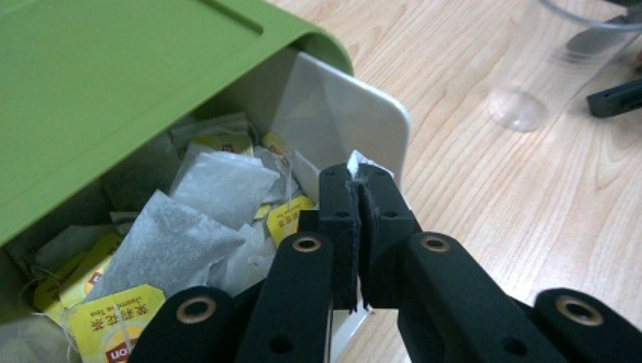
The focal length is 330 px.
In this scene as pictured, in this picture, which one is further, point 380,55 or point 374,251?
point 380,55

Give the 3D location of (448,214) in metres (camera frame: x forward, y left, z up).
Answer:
(0.217, -0.085, -0.021)

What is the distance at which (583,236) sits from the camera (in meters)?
0.21

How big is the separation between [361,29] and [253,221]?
243mm

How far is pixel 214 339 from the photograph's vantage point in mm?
51

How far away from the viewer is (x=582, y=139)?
0.25 metres

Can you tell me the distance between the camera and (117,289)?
0.403ft

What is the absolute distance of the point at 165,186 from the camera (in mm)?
159

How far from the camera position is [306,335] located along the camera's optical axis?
0.05 m

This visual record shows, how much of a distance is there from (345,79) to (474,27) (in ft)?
0.91

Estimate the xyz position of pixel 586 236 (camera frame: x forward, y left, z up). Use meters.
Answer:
(0.206, -0.168, -0.035)

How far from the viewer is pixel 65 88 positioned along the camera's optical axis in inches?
4.20

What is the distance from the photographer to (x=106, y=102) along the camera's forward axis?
0.10m

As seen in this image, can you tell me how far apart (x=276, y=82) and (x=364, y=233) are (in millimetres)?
85

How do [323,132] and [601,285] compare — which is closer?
[323,132]

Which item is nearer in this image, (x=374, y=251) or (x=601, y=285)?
(x=374, y=251)

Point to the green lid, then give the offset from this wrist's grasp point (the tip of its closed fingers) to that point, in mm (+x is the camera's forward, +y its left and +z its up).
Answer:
(114, 74), offset (-5, 79, 43)

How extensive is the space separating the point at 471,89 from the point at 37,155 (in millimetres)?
286
